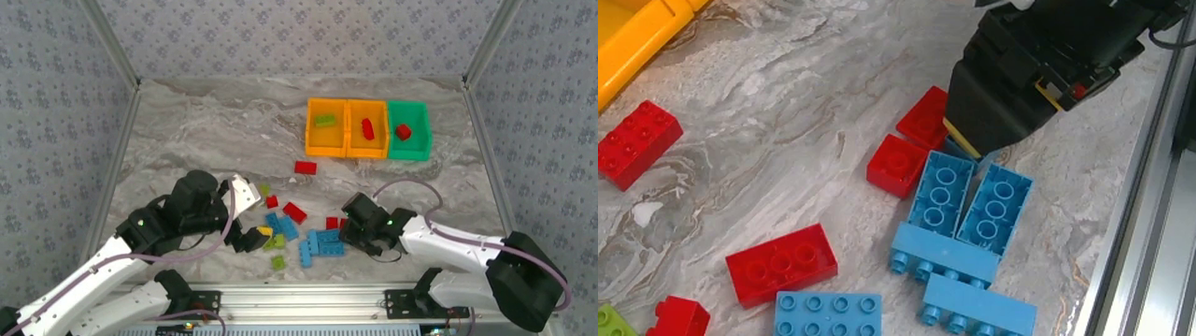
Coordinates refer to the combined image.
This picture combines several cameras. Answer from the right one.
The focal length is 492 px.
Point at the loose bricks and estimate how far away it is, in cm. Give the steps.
Location: (825, 319)
Opposite edges: (774, 318), (880, 322)
Size in pixels = sqrt((880 - 774)^2 + (322 - 318)^2) = 106 px
Real size ≈ 6.3 cm
Depth = focal length * real size / size in pixels = 492 * 6.3 / 106 = 29.2 cm
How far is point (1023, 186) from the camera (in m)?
0.331
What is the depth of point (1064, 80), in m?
0.249
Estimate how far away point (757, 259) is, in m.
0.308
